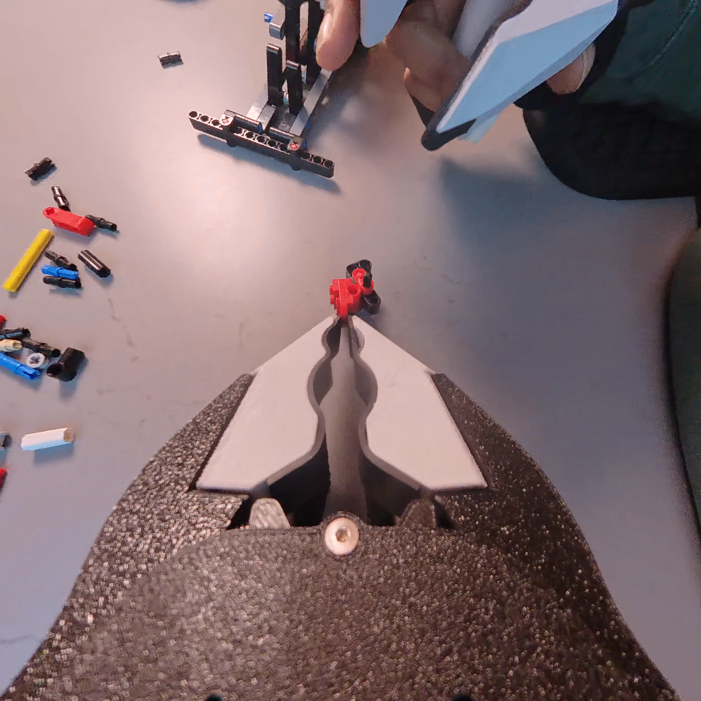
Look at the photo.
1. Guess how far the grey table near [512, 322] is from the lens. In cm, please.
about 18.5 centimetres
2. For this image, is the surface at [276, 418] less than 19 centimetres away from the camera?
yes
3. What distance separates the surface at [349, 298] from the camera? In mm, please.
about 147 millimetres
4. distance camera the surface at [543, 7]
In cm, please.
about 7.7 centimetres
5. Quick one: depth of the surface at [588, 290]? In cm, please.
about 20.0 centimetres
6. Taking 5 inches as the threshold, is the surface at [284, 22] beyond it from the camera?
yes
